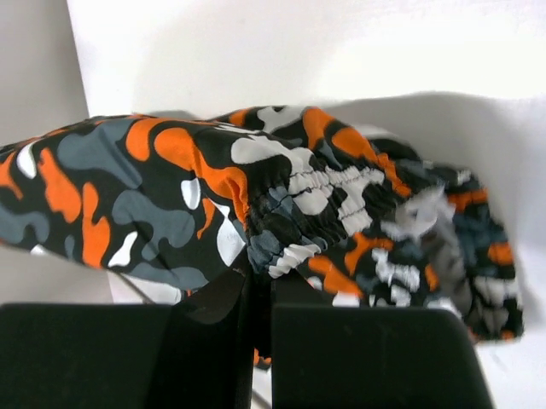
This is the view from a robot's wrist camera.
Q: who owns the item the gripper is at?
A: can't tell from the photo
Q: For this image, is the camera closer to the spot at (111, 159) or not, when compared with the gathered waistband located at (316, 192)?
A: no
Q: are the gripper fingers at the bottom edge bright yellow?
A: No, the gripper fingers are black.
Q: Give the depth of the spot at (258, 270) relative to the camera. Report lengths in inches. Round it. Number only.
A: 4
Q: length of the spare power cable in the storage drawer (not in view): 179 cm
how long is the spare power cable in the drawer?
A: 179 cm
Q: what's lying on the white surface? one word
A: fabric
